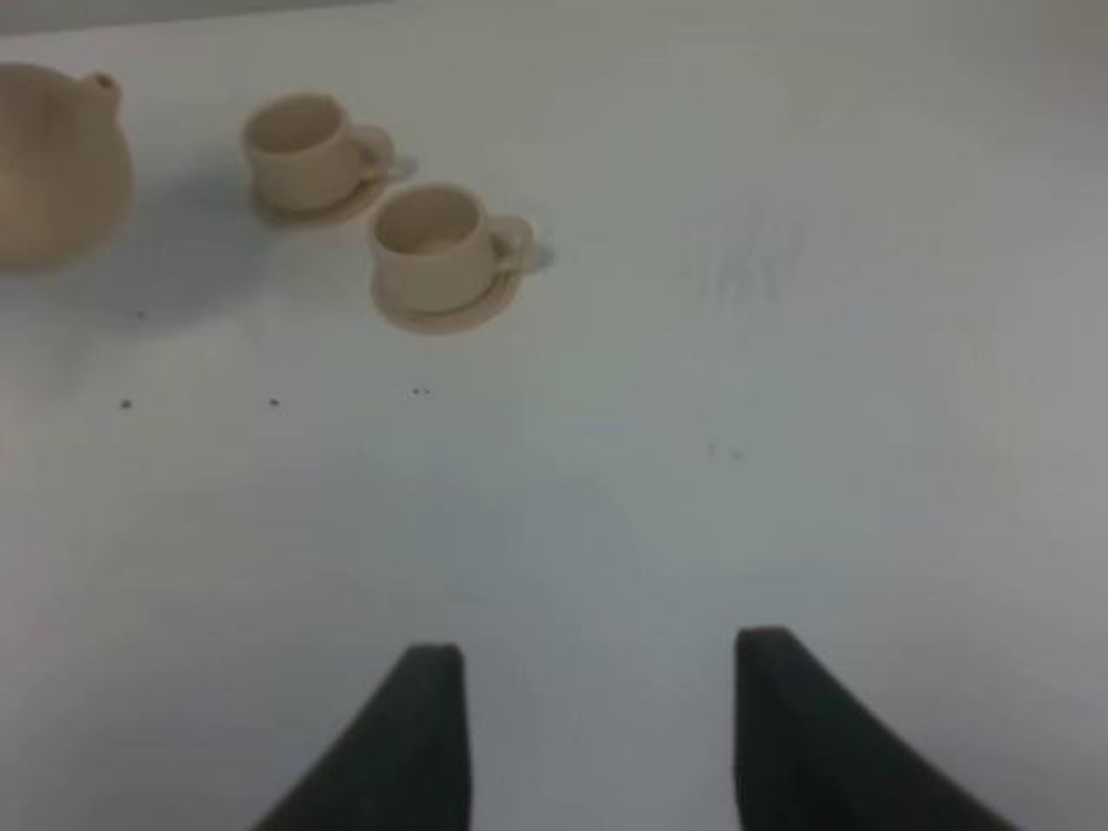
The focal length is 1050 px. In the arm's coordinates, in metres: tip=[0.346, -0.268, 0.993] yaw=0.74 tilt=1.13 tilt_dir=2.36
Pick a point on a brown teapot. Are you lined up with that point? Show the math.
Brown teapot: pixel (63, 146)
Going straight down, the gripper lands: below the picture
Gap right in the picture ≈ -0.204 m
Gap up in the picture ≈ 0.310 m
Picture right, in the arm's axes = (cos(yaw), sin(yaw)) = (cos(0.74), sin(0.74)) = (0.738, 0.674)
Picture up, in the arm's axes = (-sin(yaw), cos(yaw)) = (-0.674, 0.738)
Move = gap right × picture right + gap up × picture up = -0.204 × (0.738, 0.674) + 0.310 × (-0.674, 0.738) = (-0.359, 0.091) m
Goal = tip + move = (0.346, -0.268) + (-0.359, 0.091) = (-0.013, -0.177) m
Distance to move = √((-0.359)² + 0.091²) = 0.370 m
Lined up (within 0.02 m)? 0.370 ≥ 0.02, so no
